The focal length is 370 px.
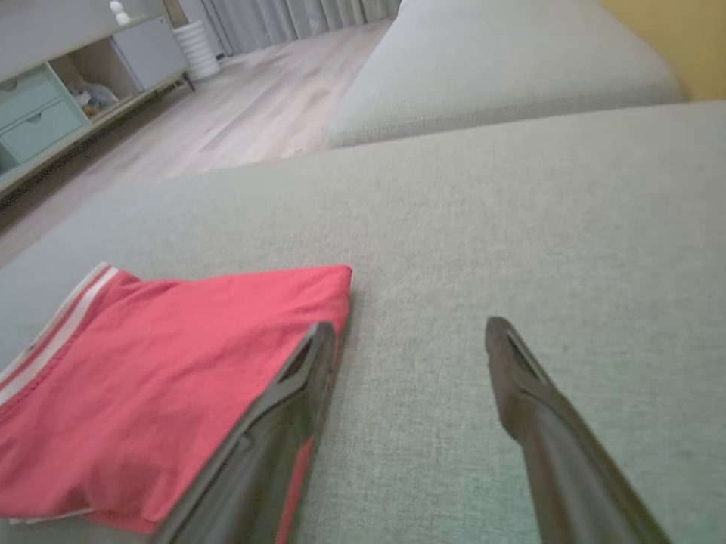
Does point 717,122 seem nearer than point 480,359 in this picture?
No

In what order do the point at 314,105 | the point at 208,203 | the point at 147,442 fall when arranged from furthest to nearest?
the point at 314,105 > the point at 208,203 > the point at 147,442

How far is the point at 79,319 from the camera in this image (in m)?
0.271

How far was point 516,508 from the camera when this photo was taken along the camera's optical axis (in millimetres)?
142

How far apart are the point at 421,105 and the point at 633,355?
1.680ft

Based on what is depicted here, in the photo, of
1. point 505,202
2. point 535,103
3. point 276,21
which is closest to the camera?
point 505,202

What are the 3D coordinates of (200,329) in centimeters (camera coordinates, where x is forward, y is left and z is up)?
(22.9, 9.5, -3.5)

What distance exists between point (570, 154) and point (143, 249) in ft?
1.317

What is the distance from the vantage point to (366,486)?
0.168m

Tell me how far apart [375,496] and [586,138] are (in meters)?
0.334

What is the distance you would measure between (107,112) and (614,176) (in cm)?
274.3

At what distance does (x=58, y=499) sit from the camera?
0.188m

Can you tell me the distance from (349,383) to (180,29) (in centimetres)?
345.8

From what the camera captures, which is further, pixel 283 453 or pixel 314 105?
pixel 314 105

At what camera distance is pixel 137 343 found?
0.232m

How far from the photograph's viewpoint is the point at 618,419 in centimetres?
14.9

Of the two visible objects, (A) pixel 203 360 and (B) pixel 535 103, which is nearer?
(A) pixel 203 360

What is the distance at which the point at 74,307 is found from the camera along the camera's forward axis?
0.276 meters

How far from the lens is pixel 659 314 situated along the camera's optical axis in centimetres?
17.5

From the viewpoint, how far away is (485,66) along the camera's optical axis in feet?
1.948

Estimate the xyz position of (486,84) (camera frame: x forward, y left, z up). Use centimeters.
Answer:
(56.0, -18.5, 28.1)

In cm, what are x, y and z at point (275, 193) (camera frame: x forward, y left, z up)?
(39.7, 8.7, 7.9)

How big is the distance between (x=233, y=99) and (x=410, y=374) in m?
2.635
